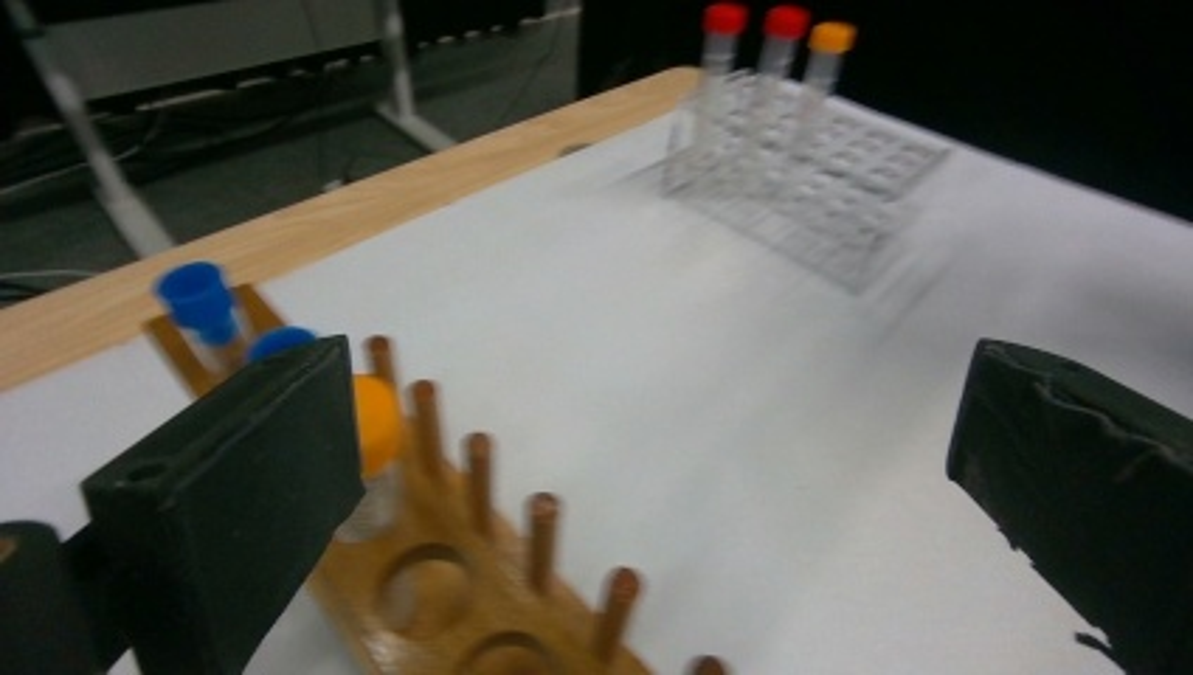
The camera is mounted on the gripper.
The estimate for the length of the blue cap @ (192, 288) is 2.2 cm.
